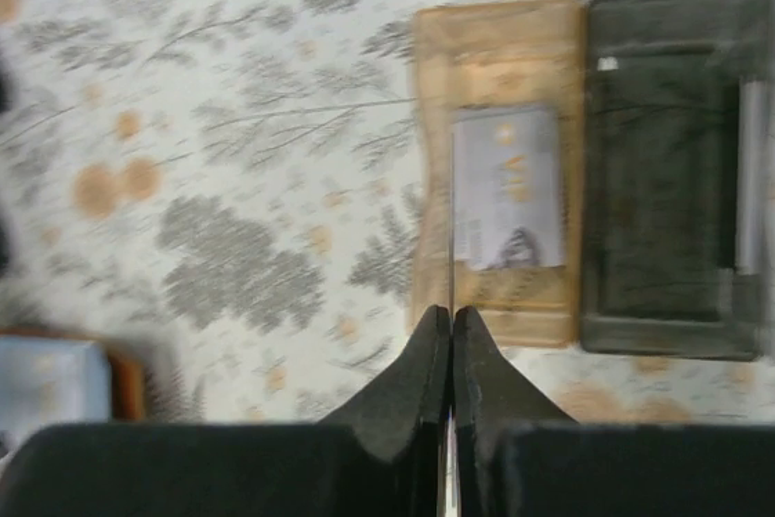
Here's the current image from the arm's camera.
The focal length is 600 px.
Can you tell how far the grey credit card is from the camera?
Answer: Approximately 33.5 centimeters.
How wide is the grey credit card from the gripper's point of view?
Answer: Approximately 6.1 centimeters.
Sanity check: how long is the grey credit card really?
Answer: Approximately 8.9 centimeters.
